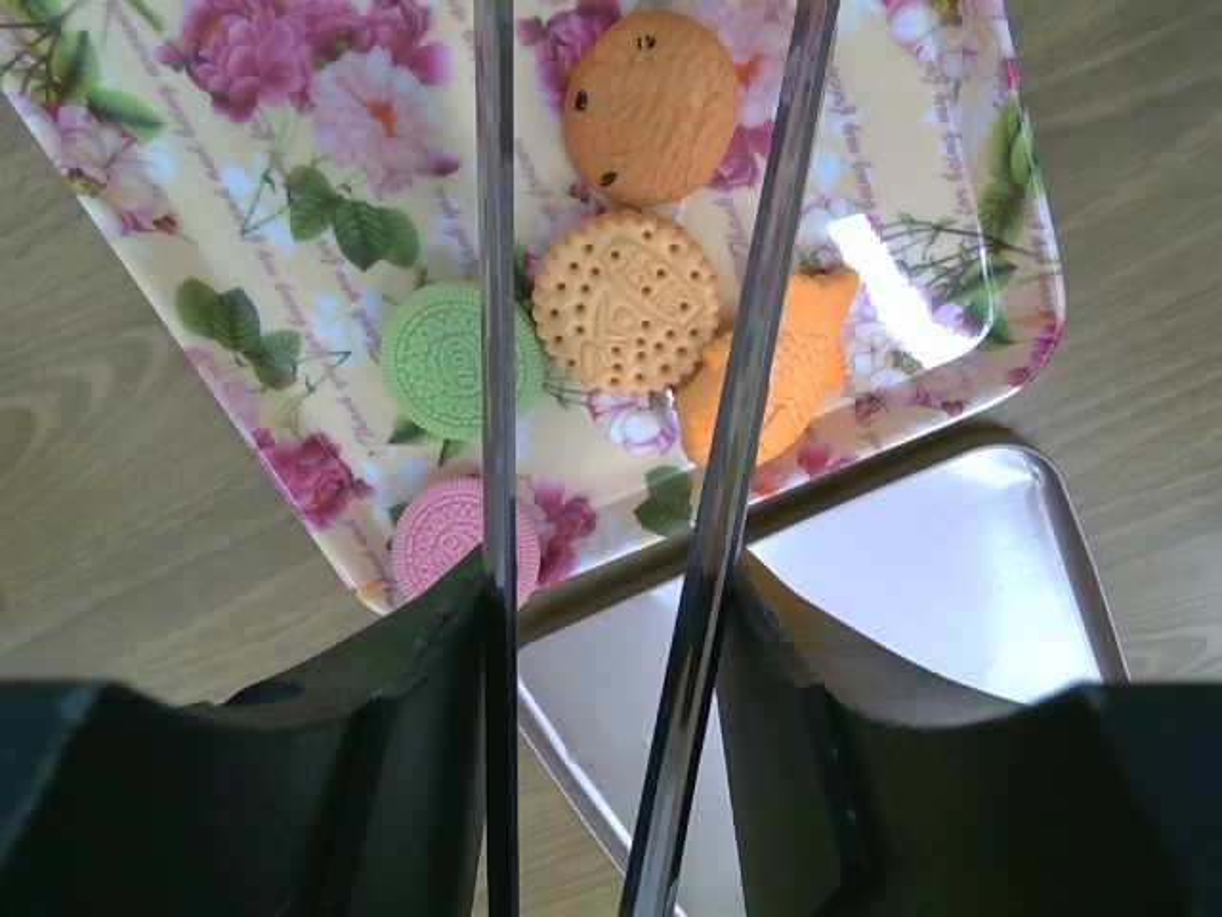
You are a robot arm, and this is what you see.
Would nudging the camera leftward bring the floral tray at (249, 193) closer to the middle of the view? yes
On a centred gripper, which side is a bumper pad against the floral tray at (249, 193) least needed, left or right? right
